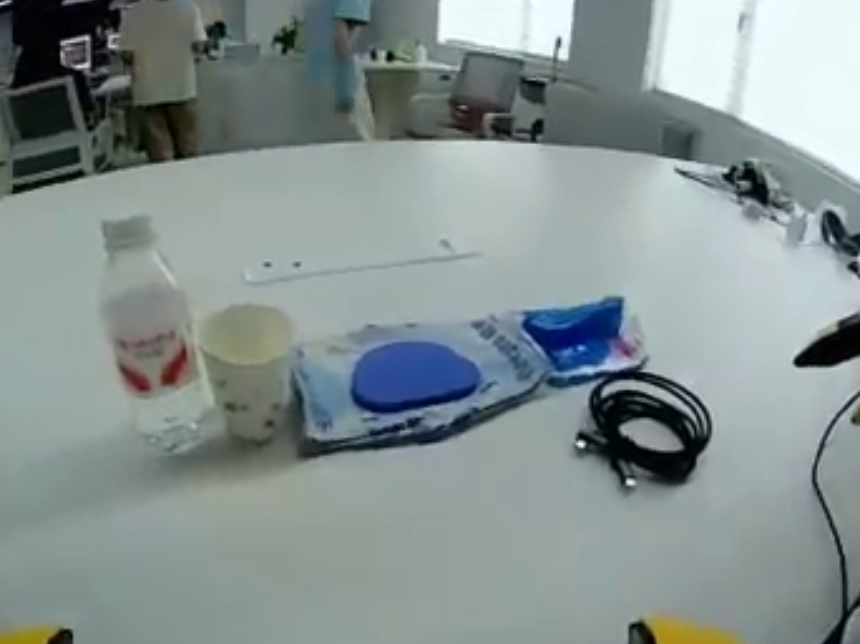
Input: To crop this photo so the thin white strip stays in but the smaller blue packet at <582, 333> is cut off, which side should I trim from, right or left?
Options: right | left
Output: right
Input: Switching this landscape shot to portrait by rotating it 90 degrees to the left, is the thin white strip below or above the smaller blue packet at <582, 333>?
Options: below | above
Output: below
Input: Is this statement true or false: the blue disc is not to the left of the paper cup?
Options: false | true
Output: true
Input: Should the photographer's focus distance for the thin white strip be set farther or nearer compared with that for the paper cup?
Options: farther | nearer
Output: farther
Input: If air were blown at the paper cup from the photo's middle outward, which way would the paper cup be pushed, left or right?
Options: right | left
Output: left
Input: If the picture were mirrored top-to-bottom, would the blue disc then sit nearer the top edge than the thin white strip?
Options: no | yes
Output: yes
